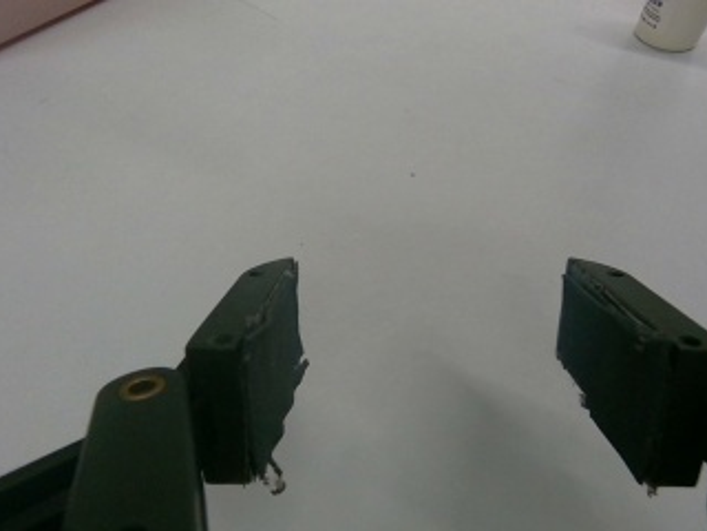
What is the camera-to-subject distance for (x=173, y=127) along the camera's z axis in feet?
0.658

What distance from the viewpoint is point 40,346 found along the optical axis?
5.59 inches

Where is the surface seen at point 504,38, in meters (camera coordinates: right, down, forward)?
(0.077, -0.115, 0.237)

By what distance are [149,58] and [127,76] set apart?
16 millimetres

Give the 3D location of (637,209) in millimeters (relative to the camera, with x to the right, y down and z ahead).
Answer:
(102, -20, 165)

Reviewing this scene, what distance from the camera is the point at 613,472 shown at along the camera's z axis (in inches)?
4.44

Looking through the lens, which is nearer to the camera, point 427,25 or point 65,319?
point 65,319

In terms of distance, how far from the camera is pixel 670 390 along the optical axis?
0.064 meters

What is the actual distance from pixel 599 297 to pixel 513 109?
0.470 ft

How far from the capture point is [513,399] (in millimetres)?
125

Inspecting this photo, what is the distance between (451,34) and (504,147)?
0.090 metres

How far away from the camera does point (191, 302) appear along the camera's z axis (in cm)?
14.9

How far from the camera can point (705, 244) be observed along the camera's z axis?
0.154m

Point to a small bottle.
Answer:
(677, 21)

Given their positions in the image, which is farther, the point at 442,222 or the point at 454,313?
the point at 442,222

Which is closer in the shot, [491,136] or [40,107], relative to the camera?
[491,136]

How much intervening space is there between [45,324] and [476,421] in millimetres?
126

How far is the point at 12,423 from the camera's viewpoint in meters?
0.129
